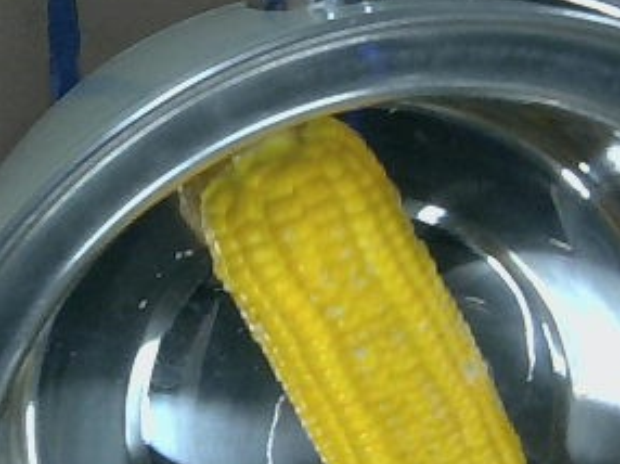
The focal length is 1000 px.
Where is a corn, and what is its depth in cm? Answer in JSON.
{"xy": [324, 265], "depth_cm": 23.7}
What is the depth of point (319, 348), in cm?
24.2
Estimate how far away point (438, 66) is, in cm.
20.0
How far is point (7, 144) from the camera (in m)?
0.322
